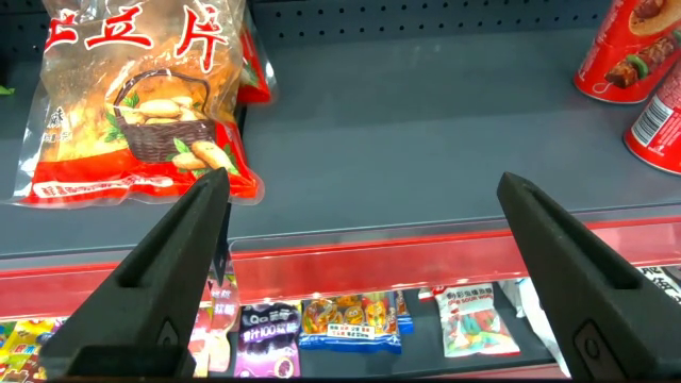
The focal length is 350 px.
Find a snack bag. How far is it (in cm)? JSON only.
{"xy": [131, 118], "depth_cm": 23.0}
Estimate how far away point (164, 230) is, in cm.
9.0
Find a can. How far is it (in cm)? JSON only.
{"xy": [634, 52], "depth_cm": 30.1}
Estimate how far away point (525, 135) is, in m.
0.30
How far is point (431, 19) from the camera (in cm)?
41.3
